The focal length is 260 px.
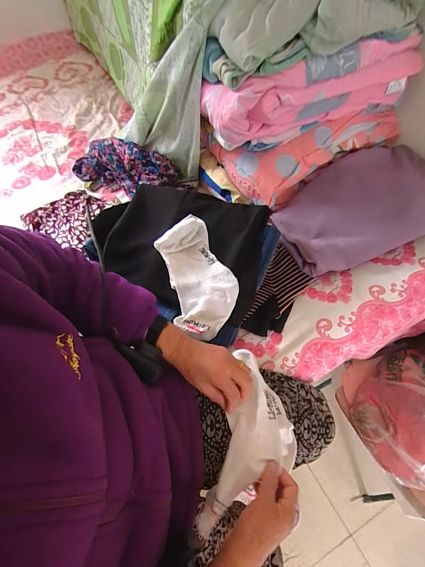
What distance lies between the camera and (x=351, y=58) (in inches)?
22.03

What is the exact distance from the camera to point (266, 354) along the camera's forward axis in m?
0.530

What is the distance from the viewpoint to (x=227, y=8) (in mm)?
481

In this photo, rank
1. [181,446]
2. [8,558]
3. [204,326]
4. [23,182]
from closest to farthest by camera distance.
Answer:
[8,558]
[181,446]
[204,326]
[23,182]

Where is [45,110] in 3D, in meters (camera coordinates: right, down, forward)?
(-0.649, -0.659, 1.082)

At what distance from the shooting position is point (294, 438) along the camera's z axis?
1.339 feet

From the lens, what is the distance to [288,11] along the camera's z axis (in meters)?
0.486

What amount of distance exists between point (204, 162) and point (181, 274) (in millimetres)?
380

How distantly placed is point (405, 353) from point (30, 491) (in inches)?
33.35

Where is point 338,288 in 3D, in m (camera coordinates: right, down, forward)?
(0.285, 0.018, 0.580)

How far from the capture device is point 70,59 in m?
1.268

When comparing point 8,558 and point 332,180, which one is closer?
point 8,558

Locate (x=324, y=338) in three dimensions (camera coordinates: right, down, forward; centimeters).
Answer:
(23.5, 11.9, 52.9)

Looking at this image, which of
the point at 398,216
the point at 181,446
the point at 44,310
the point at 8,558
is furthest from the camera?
the point at 398,216

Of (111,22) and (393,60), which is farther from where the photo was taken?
(111,22)

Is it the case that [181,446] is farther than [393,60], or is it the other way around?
[393,60]

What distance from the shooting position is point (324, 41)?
1.674 feet

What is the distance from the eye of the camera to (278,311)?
21.43 inches

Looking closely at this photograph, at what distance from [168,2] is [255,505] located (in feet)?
3.039

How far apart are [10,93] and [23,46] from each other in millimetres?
343

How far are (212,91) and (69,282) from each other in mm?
475

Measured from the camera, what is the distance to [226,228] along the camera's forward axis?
54.3 centimetres

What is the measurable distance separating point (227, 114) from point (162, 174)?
261mm
